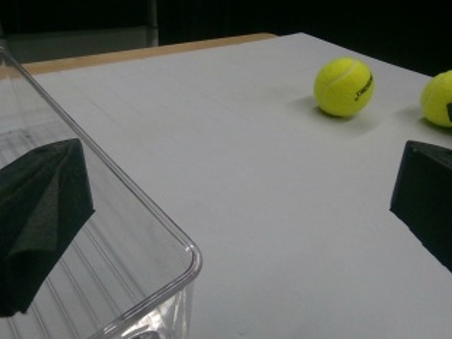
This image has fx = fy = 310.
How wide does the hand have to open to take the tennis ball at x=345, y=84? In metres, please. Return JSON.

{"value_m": 0.064}

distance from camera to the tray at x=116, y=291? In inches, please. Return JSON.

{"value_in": 6.5}

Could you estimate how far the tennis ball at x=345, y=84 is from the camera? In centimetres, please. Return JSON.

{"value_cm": 33.1}

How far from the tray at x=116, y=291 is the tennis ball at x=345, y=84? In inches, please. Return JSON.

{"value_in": 11.7}

